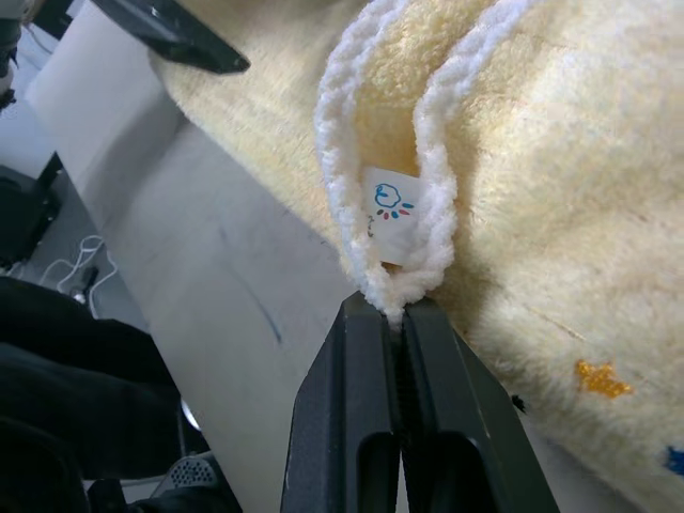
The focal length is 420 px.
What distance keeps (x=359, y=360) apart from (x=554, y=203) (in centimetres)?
5.6

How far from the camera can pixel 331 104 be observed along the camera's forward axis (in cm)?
9.7

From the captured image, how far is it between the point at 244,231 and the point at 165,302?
0.203 feet

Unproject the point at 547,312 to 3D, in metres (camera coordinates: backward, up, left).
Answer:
(-0.082, -0.011, -0.042)

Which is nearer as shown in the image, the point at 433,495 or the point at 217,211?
the point at 433,495

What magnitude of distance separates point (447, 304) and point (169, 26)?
0.135m

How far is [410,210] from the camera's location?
3.58 inches

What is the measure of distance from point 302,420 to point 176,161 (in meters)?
0.230

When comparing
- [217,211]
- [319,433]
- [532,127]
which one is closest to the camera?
[319,433]

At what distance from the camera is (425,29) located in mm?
95

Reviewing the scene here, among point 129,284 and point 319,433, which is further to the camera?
point 129,284

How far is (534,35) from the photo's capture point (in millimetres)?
88

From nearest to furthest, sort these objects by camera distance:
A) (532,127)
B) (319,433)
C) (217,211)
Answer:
(319,433), (532,127), (217,211)

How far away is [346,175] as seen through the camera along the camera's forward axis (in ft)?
0.300

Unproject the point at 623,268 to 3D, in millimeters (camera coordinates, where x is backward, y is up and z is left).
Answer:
(-80, -2, -55)

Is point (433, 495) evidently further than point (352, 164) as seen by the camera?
No

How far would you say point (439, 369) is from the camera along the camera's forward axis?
0.219ft

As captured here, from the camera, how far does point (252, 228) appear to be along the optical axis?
19.6 centimetres

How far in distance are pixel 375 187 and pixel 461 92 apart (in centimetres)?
2.7

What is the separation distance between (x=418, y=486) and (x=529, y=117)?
0.075 metres

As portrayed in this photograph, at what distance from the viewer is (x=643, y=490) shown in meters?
0.074

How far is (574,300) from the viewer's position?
0.274 feet

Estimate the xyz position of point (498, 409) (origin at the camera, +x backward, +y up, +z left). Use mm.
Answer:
(-64, -23, -25)
